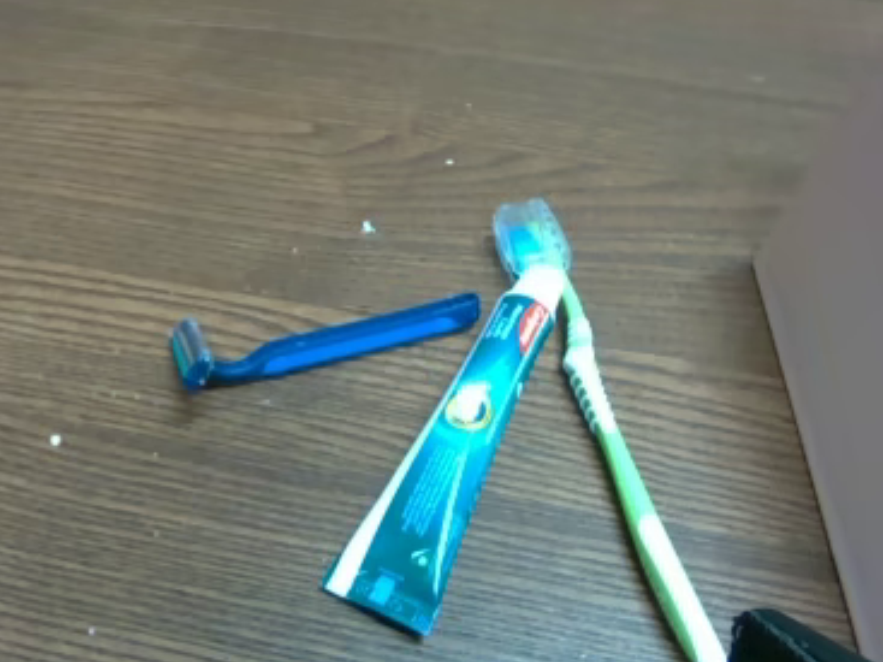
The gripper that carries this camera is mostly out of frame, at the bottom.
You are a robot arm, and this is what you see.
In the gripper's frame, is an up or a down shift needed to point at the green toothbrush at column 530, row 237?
down
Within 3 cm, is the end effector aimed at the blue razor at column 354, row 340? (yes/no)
no
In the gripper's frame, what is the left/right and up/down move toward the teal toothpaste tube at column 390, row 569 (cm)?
right by 1.2 cm, down by 8.0 cm
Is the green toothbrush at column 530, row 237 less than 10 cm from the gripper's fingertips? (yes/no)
no
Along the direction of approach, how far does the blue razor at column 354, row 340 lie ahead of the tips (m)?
0.187 m
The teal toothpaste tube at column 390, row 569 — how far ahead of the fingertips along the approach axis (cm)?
10.4 cm
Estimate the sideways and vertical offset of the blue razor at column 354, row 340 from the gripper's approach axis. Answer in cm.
right by 0.2 cm, down by 4.7 cm
